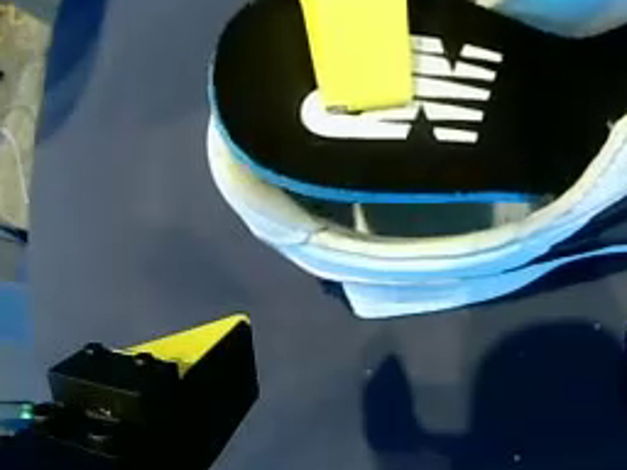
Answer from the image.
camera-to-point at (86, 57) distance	14.2 inches
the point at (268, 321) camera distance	10.0 inches
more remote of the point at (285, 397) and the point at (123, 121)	the point at (123, 121)
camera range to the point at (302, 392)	9.5 inches
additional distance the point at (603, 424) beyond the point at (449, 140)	2.6 inches
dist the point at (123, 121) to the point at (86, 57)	3.4 inches
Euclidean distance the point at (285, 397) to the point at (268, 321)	1.5 inches
